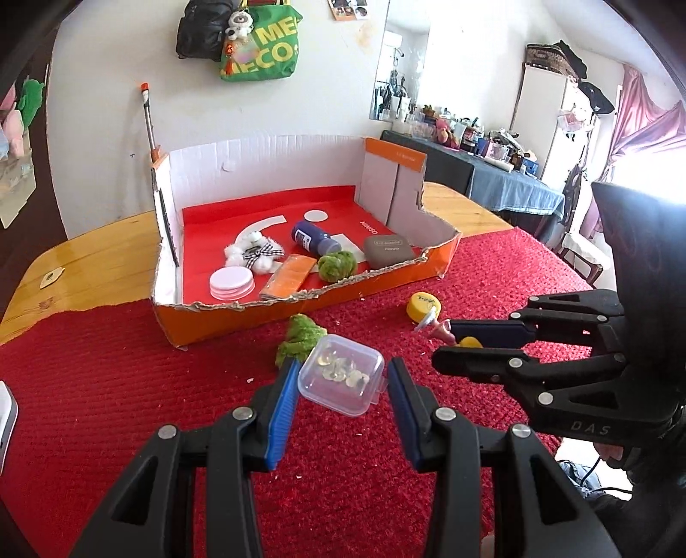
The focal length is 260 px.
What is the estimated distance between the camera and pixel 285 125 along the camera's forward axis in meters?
1.049

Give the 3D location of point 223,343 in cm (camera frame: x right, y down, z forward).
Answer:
(-8.9, 3.4, 17.9)

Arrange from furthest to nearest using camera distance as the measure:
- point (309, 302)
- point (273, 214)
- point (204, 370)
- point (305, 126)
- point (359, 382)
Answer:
point (305, 126) → point (273, 214) → point (309, 302) → point (204, 370) → point (359, 382)

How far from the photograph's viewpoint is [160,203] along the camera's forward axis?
187mm

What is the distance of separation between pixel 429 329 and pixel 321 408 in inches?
3.24

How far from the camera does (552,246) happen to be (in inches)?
69.56

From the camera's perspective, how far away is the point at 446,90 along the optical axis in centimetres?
115.4

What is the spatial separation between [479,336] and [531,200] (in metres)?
1.466

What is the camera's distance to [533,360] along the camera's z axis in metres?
0.104

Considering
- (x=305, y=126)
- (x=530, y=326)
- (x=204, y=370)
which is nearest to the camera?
(x=530, y=326)

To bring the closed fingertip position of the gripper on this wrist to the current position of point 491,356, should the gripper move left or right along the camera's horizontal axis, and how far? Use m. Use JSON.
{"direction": "right", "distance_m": 0.076}

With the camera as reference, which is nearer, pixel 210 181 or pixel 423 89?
pixel 210 181

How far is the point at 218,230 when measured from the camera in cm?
29.4

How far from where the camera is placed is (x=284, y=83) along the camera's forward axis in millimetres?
890

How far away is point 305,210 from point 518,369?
327 millimetres

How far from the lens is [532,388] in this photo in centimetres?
9.1

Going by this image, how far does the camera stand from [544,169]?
1356mm

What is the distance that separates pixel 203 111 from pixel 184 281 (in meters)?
1.120

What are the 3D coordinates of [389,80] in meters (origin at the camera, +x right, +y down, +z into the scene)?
(0.246, -1.167, 1.043)

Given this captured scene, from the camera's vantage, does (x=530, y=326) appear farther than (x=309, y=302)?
No

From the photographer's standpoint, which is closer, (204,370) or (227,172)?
(204,370)

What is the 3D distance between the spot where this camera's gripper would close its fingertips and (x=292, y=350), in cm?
4.5

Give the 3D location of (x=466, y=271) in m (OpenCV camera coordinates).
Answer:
(0.148, -0.032, 0.293)

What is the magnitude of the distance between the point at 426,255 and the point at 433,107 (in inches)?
62.29

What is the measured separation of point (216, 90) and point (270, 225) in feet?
3.460

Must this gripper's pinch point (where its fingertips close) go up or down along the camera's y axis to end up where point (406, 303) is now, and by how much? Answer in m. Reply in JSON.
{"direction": "up", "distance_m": 0.030}

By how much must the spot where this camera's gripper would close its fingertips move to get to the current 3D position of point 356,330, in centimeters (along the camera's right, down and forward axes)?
(1.0, -0.9, 7.5)
